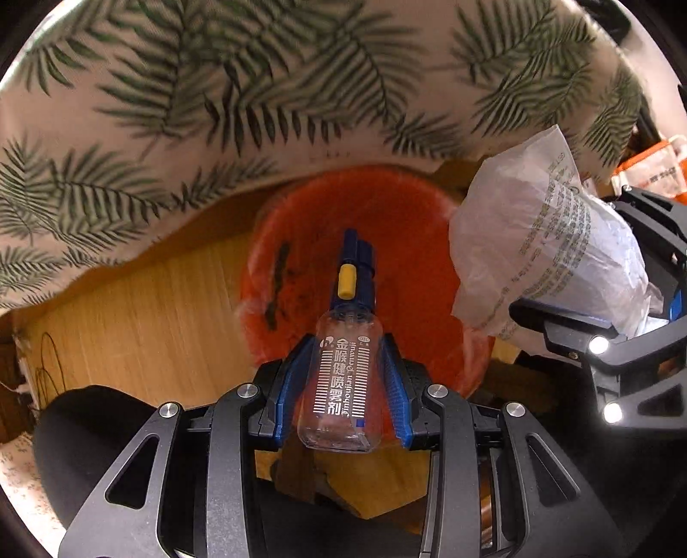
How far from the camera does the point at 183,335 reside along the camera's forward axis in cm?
51.2

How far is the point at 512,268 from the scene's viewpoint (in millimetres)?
108

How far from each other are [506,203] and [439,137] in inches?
5.61

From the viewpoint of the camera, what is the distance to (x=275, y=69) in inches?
4.20

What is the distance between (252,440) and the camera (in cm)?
6.3

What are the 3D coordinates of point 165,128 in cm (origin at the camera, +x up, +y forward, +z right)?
(8.8, 11.0, -10.2)

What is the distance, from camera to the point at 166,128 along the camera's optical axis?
0.360ft

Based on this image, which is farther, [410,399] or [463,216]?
[463,216]

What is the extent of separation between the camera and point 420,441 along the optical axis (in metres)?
0.065

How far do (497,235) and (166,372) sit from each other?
663mm

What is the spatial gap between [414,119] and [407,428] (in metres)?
0.211

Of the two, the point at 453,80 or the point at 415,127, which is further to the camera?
the point at 415,127

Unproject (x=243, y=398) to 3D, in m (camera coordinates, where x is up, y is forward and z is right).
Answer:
(-0.037, 0.073, -0.030)

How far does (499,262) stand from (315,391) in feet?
0.337

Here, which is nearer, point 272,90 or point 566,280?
point 566,280

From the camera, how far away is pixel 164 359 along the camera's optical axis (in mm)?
498

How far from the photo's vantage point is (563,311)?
0.290ft

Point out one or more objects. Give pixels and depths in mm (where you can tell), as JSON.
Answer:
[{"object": "small clear plastic spray bottle", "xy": [341, 382]}, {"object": "yellowish wooden floor", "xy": [150, 318], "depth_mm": 505}, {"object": "round orange-red bin", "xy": [412, 241], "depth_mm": 361}]
